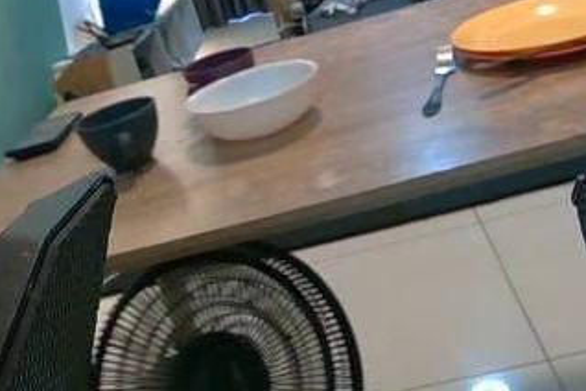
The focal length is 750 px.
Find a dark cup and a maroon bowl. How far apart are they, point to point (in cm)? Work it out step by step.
Dark cup: pixel (120, 131), depth ≈ 73.9 cm
Maroon bowl: pixel (218, 63), depth ≈ 91.1 cm
Offset in the image plane ≈ 11.4 cm
Depth offset = 91.1 - 73.9 = 17.2 cm
Straight-line distance = √(offset in the image plane² + depth offset²) = √(11.4² + 17.2²) = 20.6 cm
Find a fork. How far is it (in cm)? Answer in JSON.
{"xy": [441, 74], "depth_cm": 76.3}
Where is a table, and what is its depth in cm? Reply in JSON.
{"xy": [376, 157], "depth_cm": 61.0}
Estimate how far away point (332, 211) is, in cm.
56.0
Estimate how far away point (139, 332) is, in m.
0.777
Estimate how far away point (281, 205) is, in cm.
57.9
